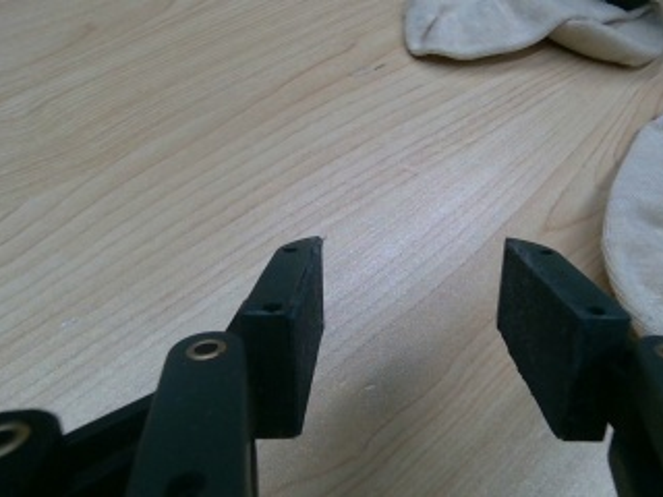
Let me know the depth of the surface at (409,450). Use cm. Its depth is about 12.0 cm.
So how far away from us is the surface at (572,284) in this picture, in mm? It's about 77 mm away.
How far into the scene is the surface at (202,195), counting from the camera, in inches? Maybe 6.7 in.
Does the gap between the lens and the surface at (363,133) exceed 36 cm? no
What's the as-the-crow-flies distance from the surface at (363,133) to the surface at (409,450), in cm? Around 12.1 cm, point to point.
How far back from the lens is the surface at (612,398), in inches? That's 2.7 in.
